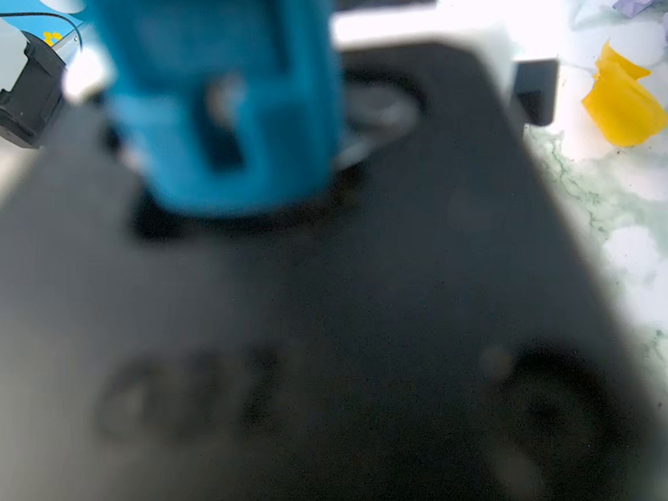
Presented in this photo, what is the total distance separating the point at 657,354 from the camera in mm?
191

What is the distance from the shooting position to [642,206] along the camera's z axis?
0.215 m

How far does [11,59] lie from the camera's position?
1.113ft

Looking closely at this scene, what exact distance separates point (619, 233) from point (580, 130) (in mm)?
71

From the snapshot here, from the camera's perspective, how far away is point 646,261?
0.205 meters

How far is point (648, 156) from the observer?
222 mm

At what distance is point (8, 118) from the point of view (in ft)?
1.209

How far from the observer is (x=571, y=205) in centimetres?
23.2

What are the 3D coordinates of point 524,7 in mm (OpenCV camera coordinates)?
(151, -180, 293)

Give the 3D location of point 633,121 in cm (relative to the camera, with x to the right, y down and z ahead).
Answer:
(17.4, -7.0, 21.2)

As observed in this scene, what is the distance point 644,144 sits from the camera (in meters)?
0.225

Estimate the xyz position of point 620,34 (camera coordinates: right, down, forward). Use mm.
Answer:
(198, -140, 252)

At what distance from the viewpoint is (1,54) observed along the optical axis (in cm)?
33.1
